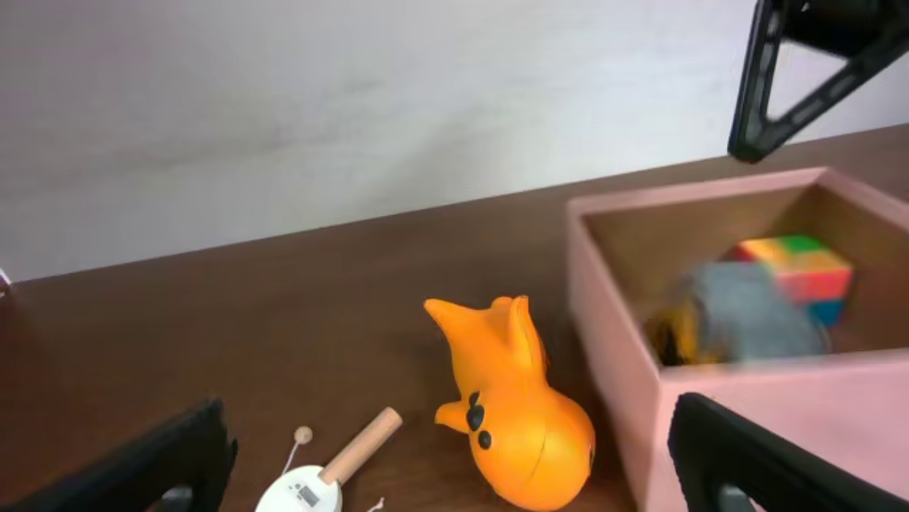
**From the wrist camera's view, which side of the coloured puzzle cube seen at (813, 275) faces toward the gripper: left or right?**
Left.

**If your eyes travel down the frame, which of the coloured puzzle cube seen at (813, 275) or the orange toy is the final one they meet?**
The orange toy.

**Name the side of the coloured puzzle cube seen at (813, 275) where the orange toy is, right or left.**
Left.

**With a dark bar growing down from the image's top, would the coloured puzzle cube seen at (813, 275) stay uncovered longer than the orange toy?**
No.

